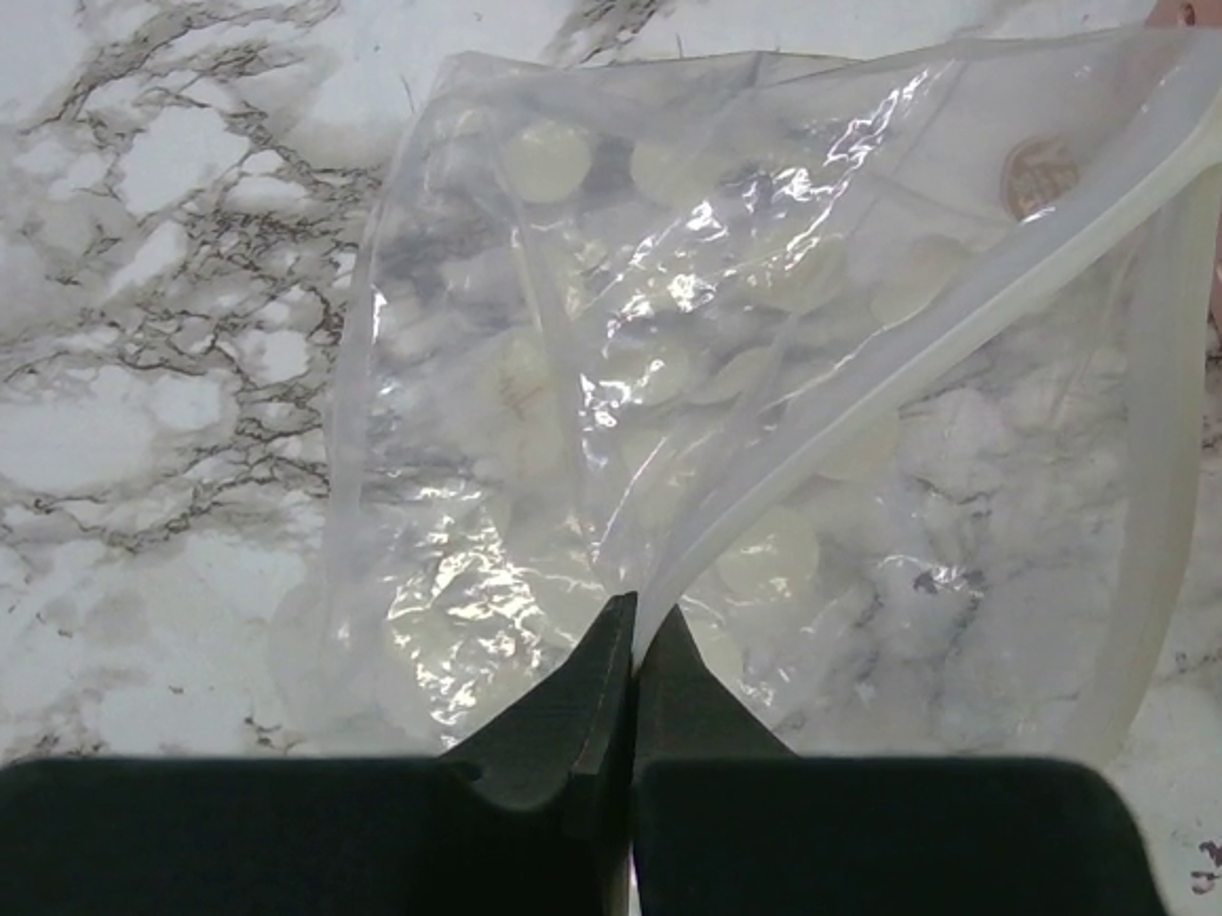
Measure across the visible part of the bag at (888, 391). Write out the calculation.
Physical size ~ 32.6 cm
Edges: (337, 383), (1202, 396)
Apparent size = sqrt((1202 - 337)**2 + (396 - 383)**2) = 865 px
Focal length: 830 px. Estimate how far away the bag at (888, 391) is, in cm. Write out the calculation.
Depth = focal length * physical size / apparent size = 830 * 32.6 / 865 = 31.3 cm
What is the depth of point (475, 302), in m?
0.319
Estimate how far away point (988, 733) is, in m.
0.297
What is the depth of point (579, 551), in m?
0.314
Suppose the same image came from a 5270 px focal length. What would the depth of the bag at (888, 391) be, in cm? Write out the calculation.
Depth = focal length * physical size / apparent size = 5270 * 32.6 / 865 = 198.6 cm
